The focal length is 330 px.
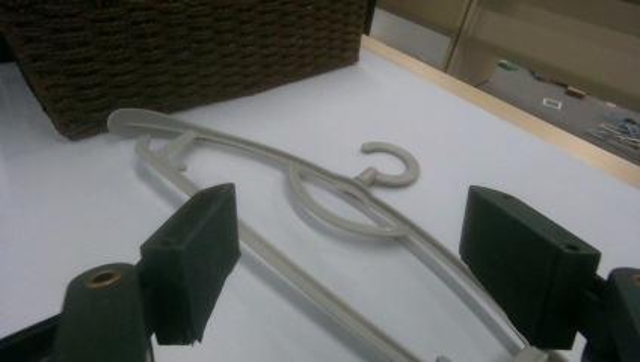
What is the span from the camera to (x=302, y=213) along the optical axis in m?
0.262

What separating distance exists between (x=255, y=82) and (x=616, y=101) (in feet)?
4.995

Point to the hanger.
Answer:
[340,196]

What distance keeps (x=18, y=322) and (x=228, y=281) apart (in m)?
0.115

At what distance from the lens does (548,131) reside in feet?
1.401

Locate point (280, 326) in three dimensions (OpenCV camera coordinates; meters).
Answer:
(-0.023, 0.087, 0.194)

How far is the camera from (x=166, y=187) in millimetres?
269

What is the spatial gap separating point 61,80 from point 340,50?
0.318 m

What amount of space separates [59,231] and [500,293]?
27.1 cm

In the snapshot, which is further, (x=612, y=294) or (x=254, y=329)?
(x=254, y=329)

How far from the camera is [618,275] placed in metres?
0.063

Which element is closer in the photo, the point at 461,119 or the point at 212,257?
the point at 212,257

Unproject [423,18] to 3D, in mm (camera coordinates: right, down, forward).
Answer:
(552, -861, 1730)

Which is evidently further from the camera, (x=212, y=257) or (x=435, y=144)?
(x=435, y=144)

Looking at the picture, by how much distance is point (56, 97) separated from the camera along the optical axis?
0.274m

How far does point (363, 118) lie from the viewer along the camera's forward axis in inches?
14.76

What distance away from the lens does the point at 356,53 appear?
47.4 cm

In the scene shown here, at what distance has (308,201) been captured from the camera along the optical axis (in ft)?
0.845
